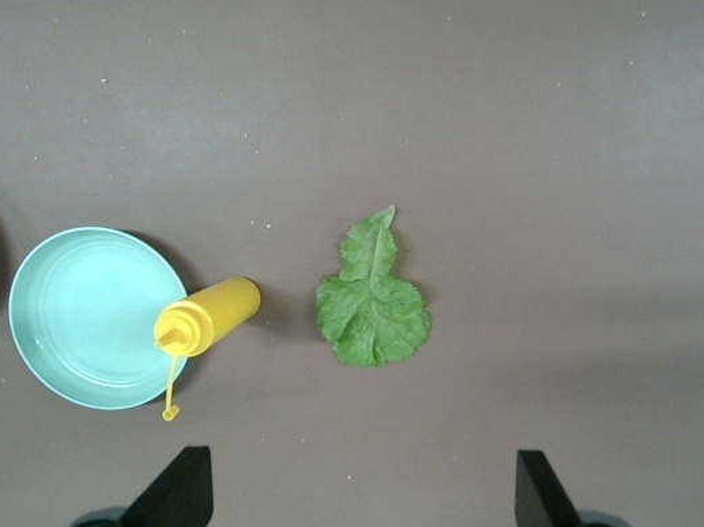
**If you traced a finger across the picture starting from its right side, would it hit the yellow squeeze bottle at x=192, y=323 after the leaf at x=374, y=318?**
yes

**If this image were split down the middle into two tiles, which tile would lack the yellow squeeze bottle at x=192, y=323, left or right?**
right

